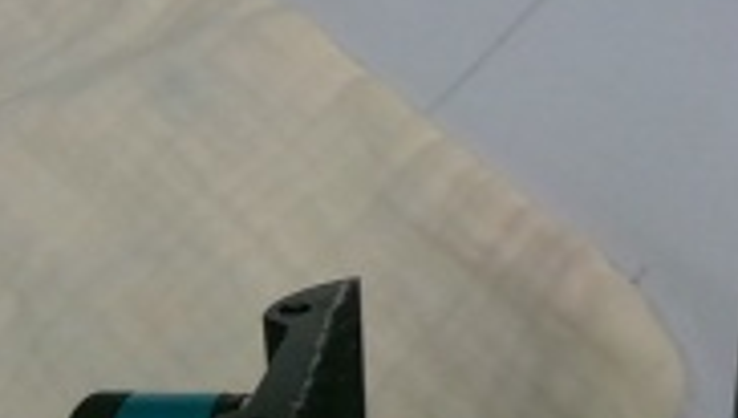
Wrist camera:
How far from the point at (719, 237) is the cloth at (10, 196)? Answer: Roughly 14.2 cm.
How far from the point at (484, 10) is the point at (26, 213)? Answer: Roughly 10.3 cm.
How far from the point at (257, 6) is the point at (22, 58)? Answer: Roughly 5.8 cm.
